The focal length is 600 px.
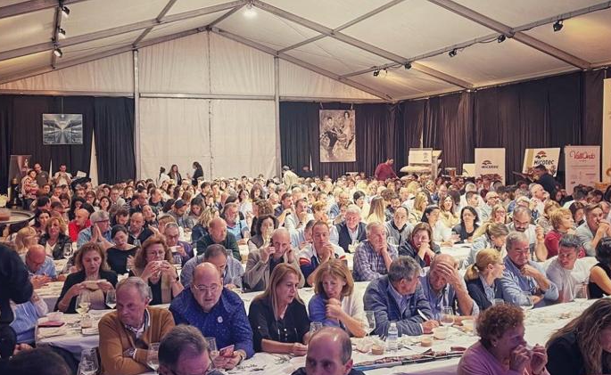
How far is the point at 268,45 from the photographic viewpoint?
2022 centimetres

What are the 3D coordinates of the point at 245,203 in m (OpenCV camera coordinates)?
(-1.11, 0.30, 11.22)

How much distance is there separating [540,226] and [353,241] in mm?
2357

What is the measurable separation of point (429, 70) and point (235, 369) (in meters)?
15.3

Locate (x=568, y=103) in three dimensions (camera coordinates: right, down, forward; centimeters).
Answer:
(660, -210, 1495)

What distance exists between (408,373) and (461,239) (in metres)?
5.46

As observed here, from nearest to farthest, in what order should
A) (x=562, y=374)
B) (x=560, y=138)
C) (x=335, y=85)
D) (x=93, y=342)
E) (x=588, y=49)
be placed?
1. (x=562, y=374)
2. (x=93, y=342)
3. (x=588, y=49)
4. (x=560, y=138)
5. (x=335, y=85)

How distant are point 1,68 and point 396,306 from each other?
14012mm

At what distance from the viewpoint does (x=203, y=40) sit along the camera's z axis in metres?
20.0

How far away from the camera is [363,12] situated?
45.8 feet

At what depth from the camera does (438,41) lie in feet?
48.2

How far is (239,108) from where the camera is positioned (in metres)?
20.7

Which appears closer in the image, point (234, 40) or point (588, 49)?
point (588, 49)

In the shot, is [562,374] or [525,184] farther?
[525,184]

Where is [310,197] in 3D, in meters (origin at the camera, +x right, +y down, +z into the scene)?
(0.10, 0.18, 11.28)

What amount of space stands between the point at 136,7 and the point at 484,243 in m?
9.21

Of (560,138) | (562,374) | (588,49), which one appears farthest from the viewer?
(560,138)

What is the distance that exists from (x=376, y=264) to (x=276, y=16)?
1177 centimetres

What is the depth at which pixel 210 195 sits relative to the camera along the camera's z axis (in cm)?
1187

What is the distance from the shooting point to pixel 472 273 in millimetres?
4649

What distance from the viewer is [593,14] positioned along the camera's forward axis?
11186 mm

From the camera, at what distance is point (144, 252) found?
16.6 feet

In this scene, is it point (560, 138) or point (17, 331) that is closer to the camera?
point (17, 331)
